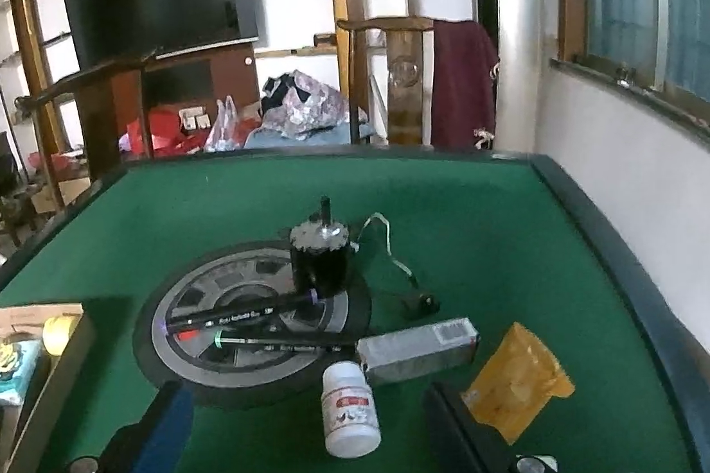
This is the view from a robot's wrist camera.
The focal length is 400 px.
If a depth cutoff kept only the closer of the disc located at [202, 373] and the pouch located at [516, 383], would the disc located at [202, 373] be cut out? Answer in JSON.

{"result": "yes"}

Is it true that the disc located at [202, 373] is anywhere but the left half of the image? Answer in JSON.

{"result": "no"}

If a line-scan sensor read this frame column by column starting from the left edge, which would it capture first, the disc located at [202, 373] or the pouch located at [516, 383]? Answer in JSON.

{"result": "the disc"}

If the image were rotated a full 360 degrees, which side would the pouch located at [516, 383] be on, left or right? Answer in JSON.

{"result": "right"}

